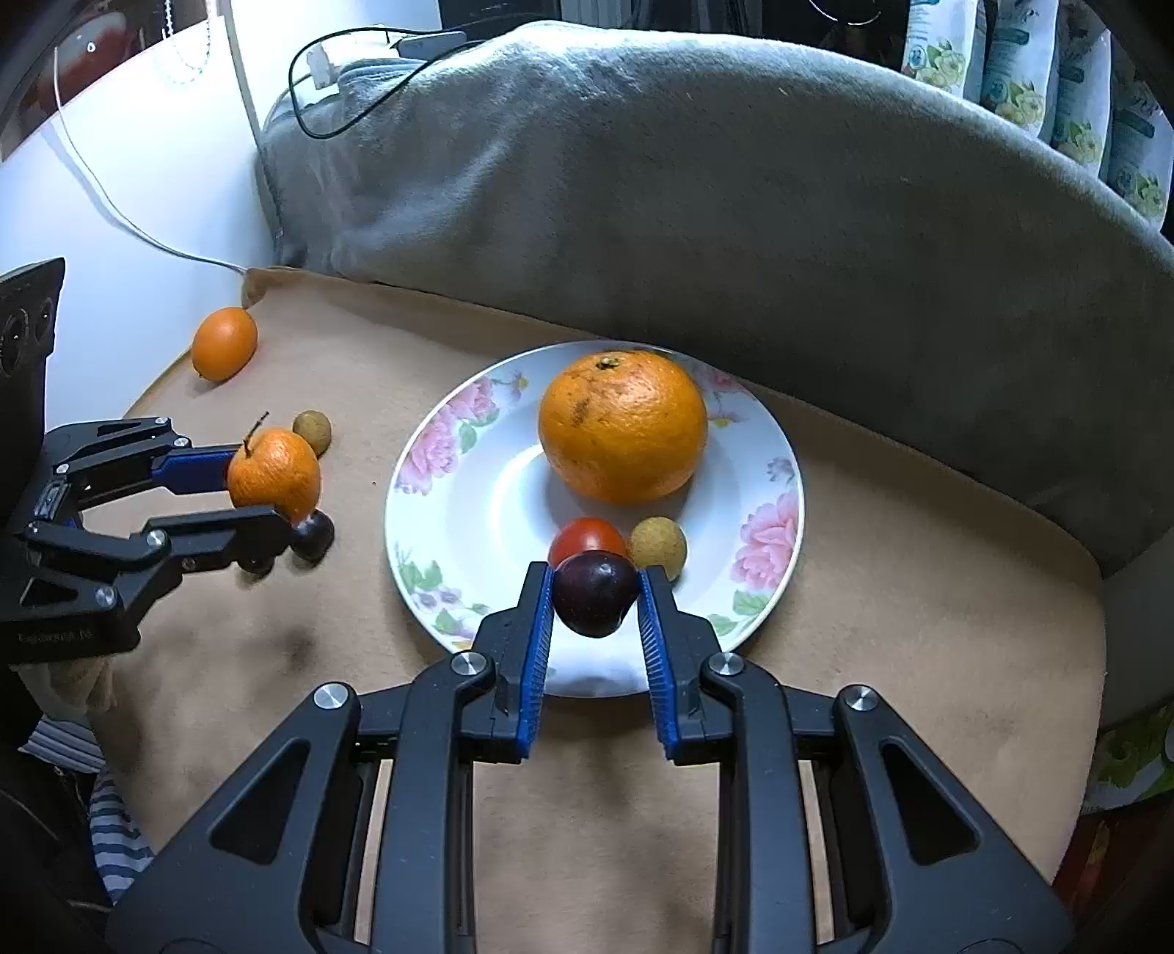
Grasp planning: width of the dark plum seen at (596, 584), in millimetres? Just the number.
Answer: 21
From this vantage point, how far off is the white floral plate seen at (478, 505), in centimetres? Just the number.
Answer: 20.7
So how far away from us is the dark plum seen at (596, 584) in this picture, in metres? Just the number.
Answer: 0.108
